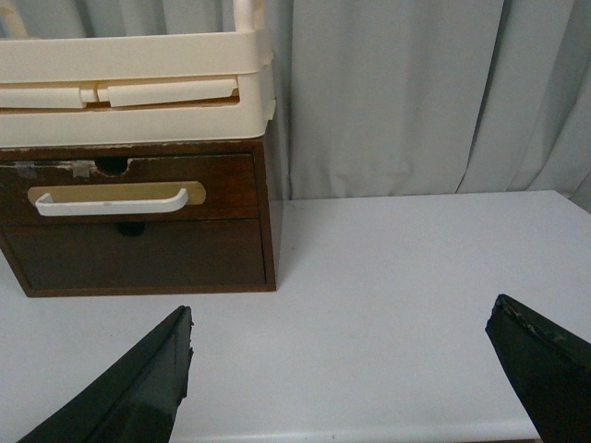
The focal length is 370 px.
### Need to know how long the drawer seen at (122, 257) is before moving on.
321 mm

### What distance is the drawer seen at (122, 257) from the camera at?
472 mm

